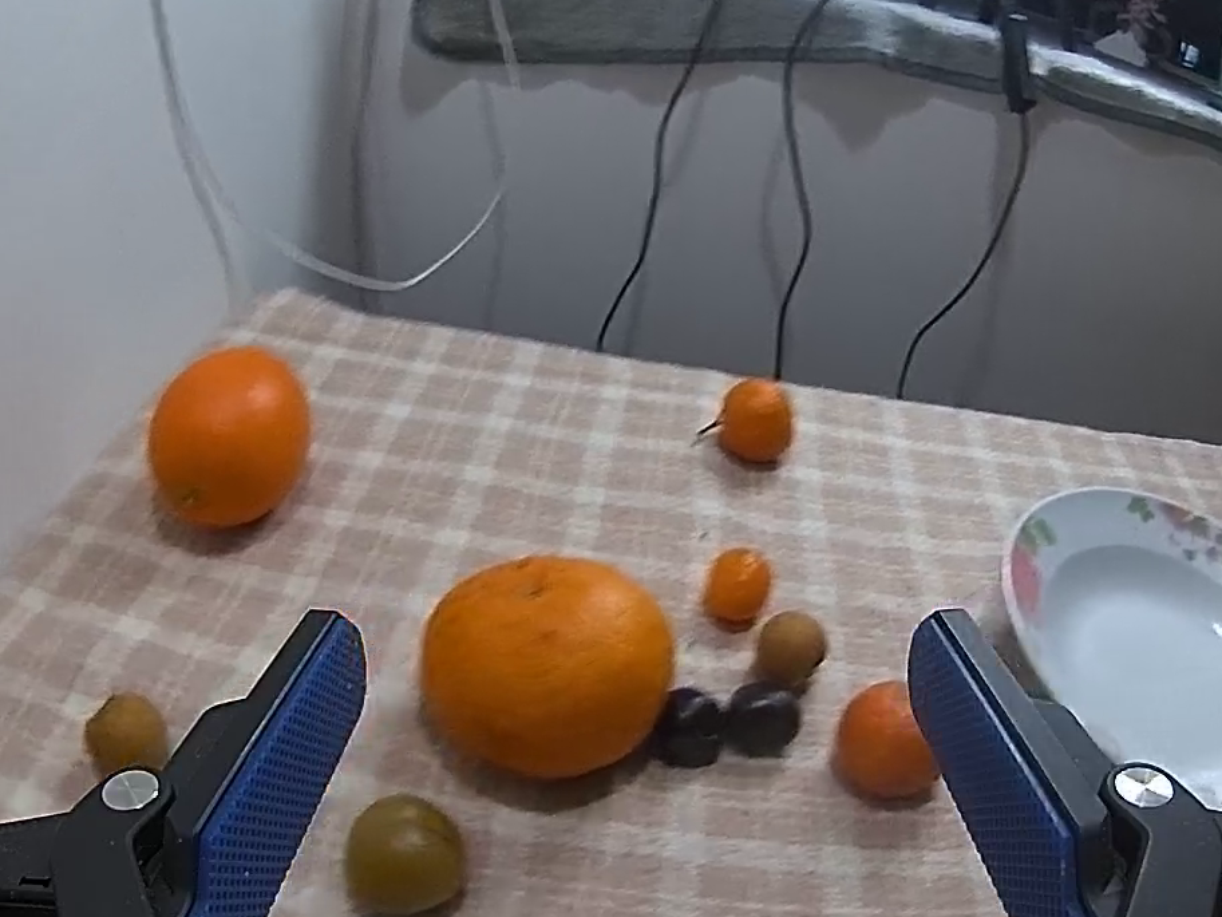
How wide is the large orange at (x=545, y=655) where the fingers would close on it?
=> Roughly 71 mm.
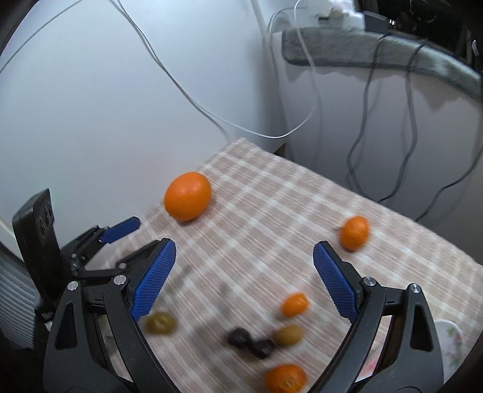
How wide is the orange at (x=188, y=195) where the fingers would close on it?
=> Roughly 74 mm.
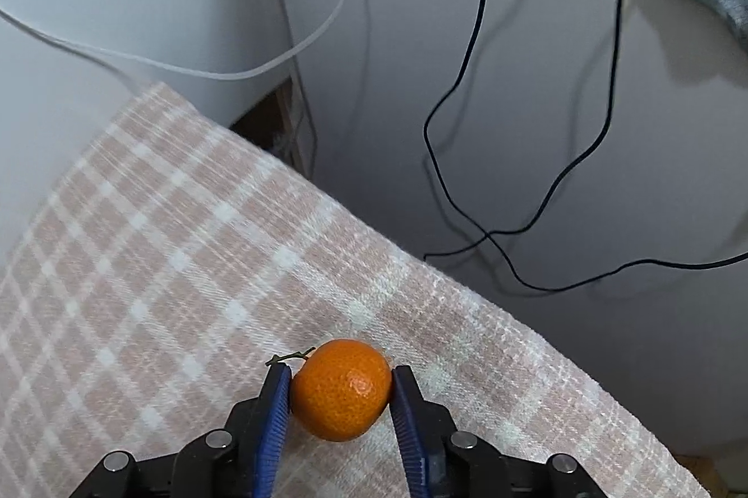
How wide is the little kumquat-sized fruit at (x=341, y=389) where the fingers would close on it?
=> Roughly 33 mm.
